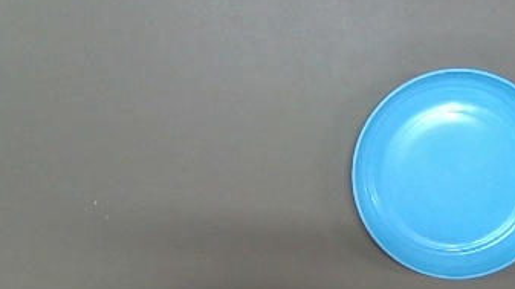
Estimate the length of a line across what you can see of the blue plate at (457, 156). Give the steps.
Actual span: about 19.6 cm
Edges: (457, 69), (457, 277)
Span in pixels = 277 - 69 = 208 px
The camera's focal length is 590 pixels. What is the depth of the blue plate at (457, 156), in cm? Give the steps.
Distance from the camera = focal length * actual span / span in pixels = 590 * 19.6 / 208 = 55.6 cm
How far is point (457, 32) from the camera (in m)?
0.569
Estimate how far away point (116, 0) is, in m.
0.568
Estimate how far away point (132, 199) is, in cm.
57.7
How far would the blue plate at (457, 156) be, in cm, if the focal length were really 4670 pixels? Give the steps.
Distance from the camera = focal length * actual span / span in pixels = 4670 * 19.6 / 208 = 440.1 cm
